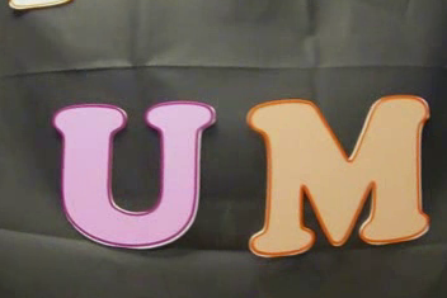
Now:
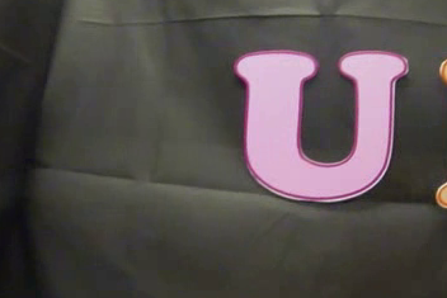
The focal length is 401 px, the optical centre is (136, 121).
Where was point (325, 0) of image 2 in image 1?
[140, 51]
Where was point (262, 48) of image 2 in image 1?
[78, 102]
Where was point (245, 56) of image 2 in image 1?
[63, 109]
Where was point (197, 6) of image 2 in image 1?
[26, 61]
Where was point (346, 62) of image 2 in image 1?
[153, 114]
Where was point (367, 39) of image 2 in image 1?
[179, 89]
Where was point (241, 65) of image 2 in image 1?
[59, 118]
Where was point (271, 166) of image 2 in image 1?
[86, 214]
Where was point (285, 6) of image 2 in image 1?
[101, 59]
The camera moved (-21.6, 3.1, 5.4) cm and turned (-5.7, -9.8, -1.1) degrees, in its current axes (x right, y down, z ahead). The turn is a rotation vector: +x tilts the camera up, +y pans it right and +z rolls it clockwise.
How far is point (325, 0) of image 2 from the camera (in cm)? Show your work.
Same point in image 1: (140, 51)
Lens distortion: too large to triangulate
Depth by eye ≈ 67.3 cm
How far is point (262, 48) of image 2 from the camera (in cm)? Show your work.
Same point in image 1: (78, 102)
Lens distortion: too large to triangulate
Depth by eye ≈ 71.4 cm
